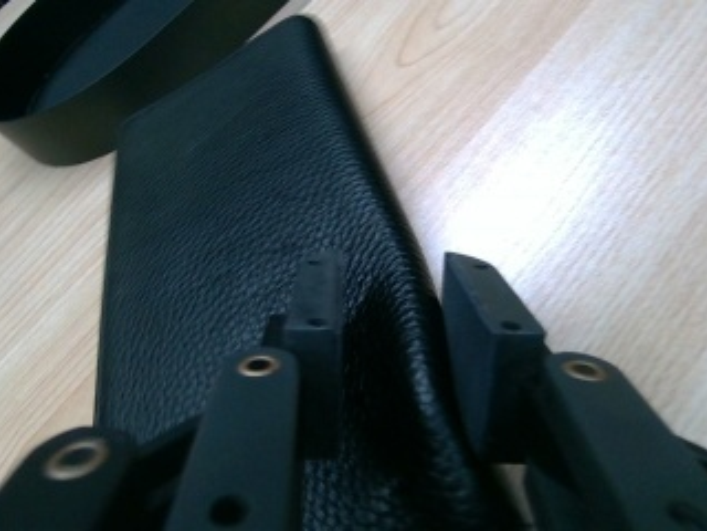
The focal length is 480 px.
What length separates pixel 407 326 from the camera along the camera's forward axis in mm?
95

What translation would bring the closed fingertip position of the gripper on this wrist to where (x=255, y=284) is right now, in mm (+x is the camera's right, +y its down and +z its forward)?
(-33, -3, 10)

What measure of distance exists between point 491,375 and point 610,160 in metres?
0.08

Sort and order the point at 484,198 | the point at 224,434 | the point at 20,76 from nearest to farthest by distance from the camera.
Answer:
the point at 224,434 → the point at 484,198 → the point at 20,76

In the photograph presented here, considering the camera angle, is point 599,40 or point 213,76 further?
point 213,76

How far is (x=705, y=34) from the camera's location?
13.4 cm

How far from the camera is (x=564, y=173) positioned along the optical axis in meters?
0.13

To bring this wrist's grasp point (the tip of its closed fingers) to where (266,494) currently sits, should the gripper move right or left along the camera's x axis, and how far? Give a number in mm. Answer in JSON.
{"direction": "left", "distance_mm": 17}

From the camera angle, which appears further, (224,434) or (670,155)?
(670,155)

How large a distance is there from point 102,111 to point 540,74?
0.594 feet

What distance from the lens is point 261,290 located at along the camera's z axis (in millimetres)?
121

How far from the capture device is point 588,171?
5.00 inches

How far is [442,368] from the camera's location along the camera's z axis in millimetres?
89

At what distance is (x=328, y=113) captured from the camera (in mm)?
159

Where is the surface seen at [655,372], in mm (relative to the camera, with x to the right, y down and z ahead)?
(62, 22, 98)

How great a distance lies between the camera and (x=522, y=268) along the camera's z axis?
121 mm

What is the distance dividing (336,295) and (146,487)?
0.04 metres

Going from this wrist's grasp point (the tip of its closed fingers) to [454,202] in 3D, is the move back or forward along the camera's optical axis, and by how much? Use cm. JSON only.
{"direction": "forward", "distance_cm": 2.5}

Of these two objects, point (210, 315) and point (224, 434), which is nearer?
point (224, 434)

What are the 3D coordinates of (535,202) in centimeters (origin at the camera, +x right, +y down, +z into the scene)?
(4.9, -1.7, 12.8)

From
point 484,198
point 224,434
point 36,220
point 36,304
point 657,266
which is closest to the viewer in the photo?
point 224,434

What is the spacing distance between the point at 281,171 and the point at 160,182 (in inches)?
2.19

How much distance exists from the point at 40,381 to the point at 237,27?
172 mm

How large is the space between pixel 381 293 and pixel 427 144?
0.07 meters

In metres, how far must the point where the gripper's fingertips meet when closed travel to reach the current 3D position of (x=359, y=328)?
0.02

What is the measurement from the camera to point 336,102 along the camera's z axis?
6.42 inches

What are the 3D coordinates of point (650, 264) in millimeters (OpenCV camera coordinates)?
(68, 0, 109)
